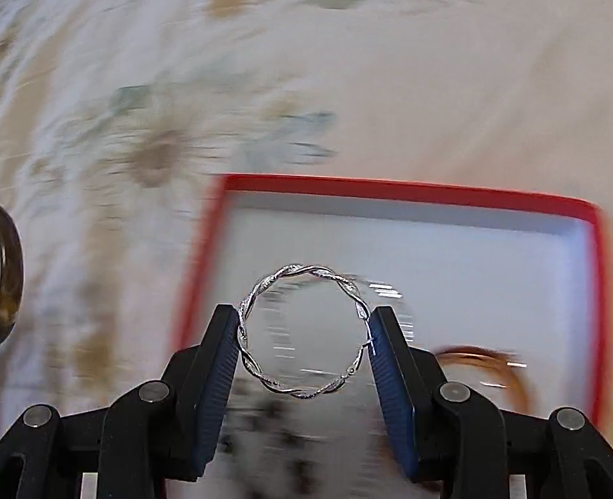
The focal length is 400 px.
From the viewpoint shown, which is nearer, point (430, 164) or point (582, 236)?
point (582, 236)

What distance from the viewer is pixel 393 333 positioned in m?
0.10

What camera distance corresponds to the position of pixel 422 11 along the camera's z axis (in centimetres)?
27.7

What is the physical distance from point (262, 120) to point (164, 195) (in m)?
0.09

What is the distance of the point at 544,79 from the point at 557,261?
0.424 ft

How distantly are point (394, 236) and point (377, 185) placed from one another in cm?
3.8

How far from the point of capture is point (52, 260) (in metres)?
0.27

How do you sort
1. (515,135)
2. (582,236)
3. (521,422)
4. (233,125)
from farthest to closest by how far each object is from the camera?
(233,125), (515,135), (582,236), (521,422)

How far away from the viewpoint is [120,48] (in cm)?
35.9

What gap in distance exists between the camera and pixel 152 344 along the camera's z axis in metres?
0.23

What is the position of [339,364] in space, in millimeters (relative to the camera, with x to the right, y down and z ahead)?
(17, 60, 200)

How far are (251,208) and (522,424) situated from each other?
0.19 m

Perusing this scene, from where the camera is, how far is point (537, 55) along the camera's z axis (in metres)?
0.23

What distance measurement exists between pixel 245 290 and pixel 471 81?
0.20m

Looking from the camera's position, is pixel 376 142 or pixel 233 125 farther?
pixel 233 125

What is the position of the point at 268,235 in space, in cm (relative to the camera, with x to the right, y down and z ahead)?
(-2.2, -0.8, 22.9)

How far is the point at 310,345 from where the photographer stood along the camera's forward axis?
0.21m

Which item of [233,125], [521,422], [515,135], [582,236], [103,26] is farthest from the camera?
[103,26]

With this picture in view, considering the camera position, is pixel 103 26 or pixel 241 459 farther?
pixel 103 26

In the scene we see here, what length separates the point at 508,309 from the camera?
192 millimetres

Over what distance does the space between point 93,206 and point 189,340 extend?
150 millimetres

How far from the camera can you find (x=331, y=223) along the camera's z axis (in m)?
0.23

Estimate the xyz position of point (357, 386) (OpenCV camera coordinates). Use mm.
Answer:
(26, 70, 195)
